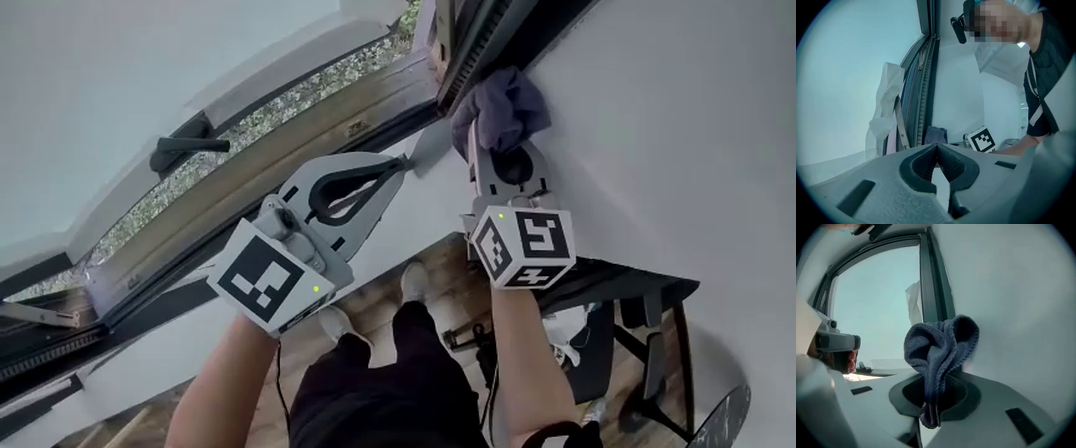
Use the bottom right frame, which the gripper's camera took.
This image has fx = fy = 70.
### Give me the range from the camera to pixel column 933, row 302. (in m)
0.161 meters

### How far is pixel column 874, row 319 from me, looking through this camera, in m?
0.295 meters

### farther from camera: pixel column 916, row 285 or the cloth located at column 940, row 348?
pixel column 916, row 285

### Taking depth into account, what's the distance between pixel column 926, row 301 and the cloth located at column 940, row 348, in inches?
5.1 inches

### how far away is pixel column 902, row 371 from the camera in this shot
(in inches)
12.8 inches

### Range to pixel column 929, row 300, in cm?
16.2 centimeters

